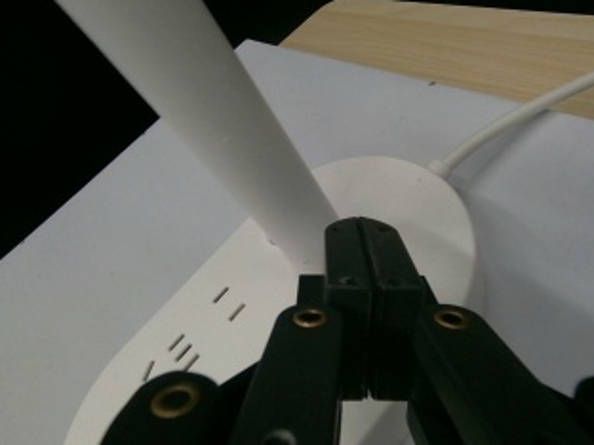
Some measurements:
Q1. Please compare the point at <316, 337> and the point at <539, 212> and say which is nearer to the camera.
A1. the point at <316, 337>

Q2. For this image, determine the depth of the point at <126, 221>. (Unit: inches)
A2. 11.3 inches

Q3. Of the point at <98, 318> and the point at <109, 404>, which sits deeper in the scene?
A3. the point at <98, 318>

